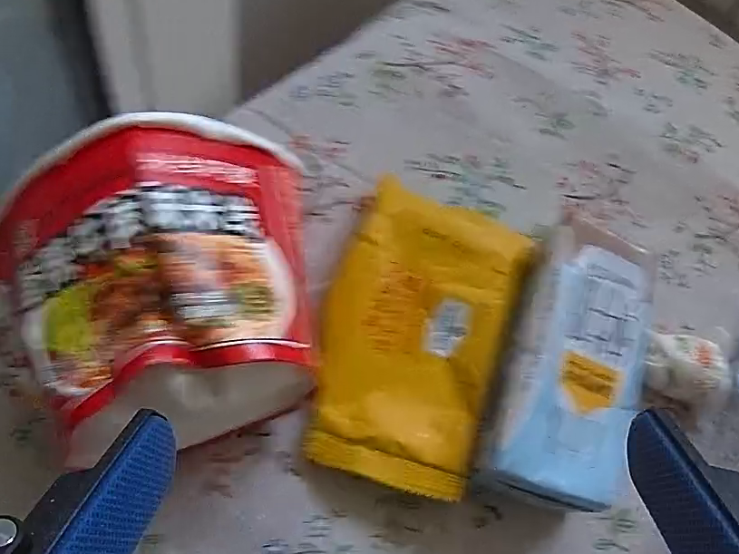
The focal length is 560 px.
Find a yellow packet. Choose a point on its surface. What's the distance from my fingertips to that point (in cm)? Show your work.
Where the fingertips would meet: pixel (404, 409), depth ≈ 13.1 cm
Yellow packet: pixel (427, 280), depth ≈ 23.2 cm
Forward = object depth - fingertip depth = 23.2 - 13.1 = 10.1 cm
Right of the fingertips ≈ 0.9 cm
Down from the fingertips ≈ -2.8 cm
Total distance = √(forward² + right² + down²) = √(10.1² + 0.9² + (-2.8)²) = 10.5 cm
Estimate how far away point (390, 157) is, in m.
0.27
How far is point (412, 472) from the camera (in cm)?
19.2
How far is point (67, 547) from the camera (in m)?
0.06
